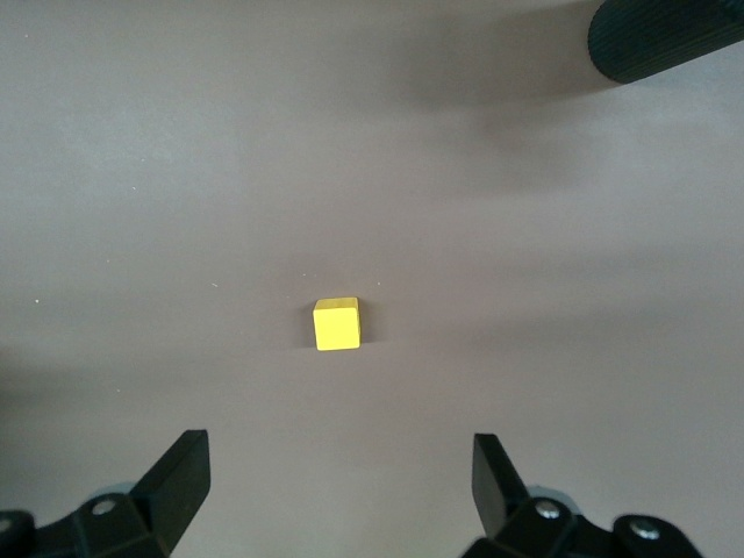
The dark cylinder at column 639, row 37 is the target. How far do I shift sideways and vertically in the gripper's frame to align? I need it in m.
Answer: right 0.254 meters, up 0.251 meters
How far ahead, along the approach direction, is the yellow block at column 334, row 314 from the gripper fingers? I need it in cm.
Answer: ~34.2 centimeters
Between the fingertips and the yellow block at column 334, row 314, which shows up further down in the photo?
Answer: the fingertips
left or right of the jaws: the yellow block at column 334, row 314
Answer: left
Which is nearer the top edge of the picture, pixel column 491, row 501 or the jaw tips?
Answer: the jaw tips
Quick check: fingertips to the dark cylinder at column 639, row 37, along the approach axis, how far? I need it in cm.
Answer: ~26.9 centimeters
